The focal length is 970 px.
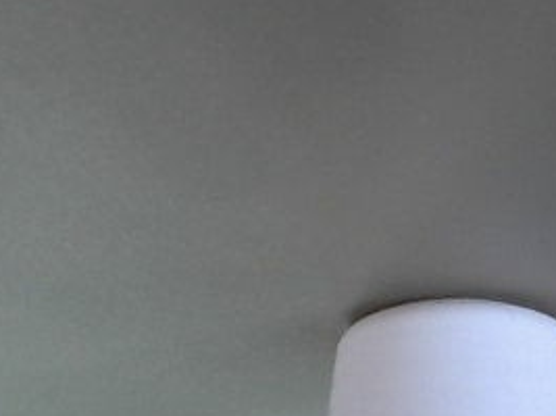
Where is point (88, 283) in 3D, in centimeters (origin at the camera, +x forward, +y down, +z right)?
(22.4, 1.8, -4.4)

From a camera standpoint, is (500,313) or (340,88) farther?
(500,313)

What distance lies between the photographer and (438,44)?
0.134 metres

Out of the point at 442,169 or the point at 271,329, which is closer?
the point at 442,169

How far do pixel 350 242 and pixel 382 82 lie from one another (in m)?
0.060

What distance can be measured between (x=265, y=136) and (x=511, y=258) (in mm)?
69

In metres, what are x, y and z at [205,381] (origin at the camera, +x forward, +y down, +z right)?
(0.295, 0.052, -0.022)

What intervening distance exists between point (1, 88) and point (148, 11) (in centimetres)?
3.3

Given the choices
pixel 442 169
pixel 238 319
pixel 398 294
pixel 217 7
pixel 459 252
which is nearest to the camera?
pixel 217 7

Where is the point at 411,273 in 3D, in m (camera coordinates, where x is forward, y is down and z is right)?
(0.212, 0.014, 0.028)

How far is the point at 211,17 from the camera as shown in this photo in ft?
0.425

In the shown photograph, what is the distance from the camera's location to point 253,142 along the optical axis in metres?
0.161

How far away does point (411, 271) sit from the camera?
0.211 m

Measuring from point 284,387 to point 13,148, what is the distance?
6.00 inches

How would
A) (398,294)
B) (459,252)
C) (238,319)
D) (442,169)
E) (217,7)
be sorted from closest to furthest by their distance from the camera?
(217,7) → (442,169) → (459,252) → (398,294) → (238,319)

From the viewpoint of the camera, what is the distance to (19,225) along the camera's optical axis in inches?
7.68

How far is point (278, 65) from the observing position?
14.0 cm

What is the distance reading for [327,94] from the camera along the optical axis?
147mm

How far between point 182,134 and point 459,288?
0.284 feet

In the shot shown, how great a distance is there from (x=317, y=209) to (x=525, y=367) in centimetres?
6.0

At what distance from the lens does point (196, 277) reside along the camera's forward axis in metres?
0.218

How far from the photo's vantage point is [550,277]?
0.210 meters

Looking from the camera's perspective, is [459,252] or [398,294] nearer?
[459,252]
